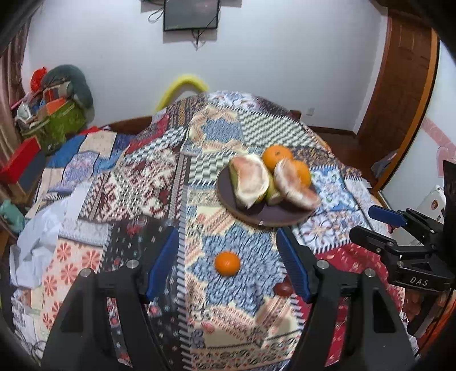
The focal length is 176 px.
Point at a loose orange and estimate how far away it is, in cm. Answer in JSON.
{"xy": [227, 263], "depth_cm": 20.2}
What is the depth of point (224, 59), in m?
1.143
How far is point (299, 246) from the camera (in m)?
0.091
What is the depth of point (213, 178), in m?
0.340
